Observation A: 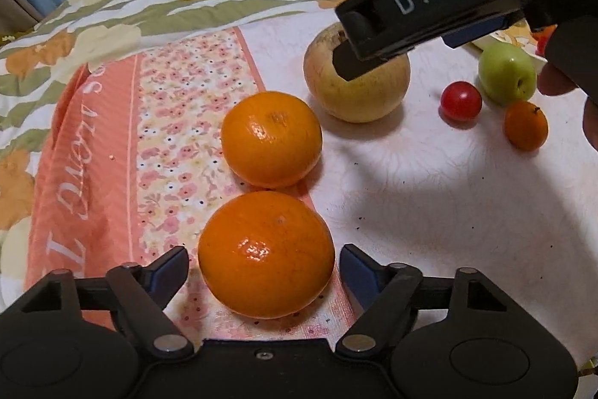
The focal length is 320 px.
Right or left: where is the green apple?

Right

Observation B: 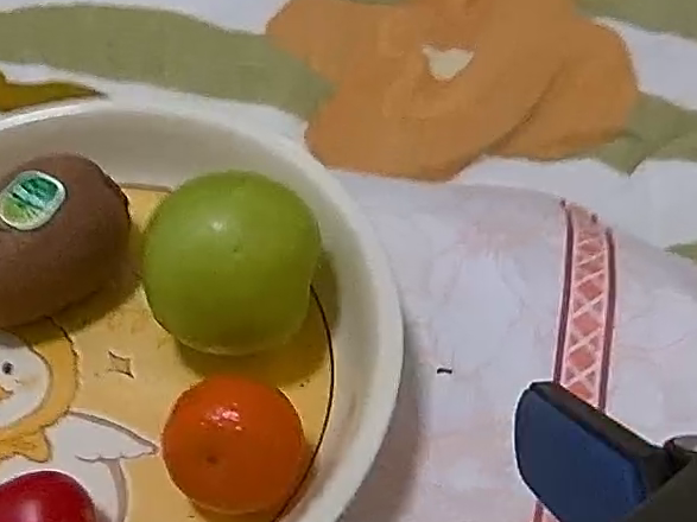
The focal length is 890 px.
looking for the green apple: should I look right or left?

Left

